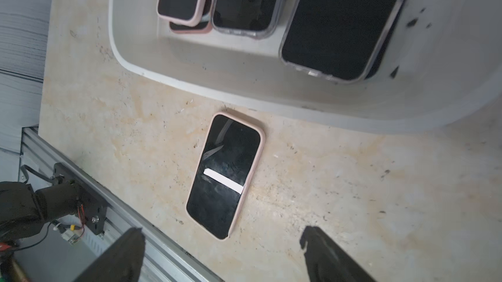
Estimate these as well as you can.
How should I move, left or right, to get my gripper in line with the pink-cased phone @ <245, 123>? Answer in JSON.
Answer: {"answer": "right"}
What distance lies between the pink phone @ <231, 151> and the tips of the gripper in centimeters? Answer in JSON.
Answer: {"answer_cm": 15.3}
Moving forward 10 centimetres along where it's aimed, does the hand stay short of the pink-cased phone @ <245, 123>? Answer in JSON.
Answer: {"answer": true}
